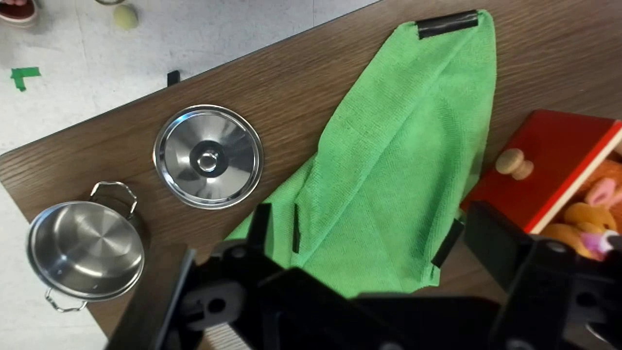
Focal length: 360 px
Query: Which has the larger depth value, the steel pot at (88, 250) or the open red-fronted drawer at (549, 165)?
Result: the steel pot
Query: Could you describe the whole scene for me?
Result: A green cloth with strips of black tape on it lies on a brown wood-grain table, with a shiny metal pot and a round lid to its left. On the right is a red-fronted drawer with a wooden knob and orange plush toys inside. Black gripper parts fill the bottom edge, and a pale floor with a yellowish ball shows at the top left.
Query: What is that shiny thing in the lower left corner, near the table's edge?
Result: It's an empty steel pot with two looped handles.
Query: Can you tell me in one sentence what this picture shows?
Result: A robot gripper's camera looks down at a brown wood-grain table holding a green cloth, a steel pot, its lid and a red-fronted drawer with soft toys in it.
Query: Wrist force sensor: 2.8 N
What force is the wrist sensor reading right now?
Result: The wrist sensor reads 2.8 N.
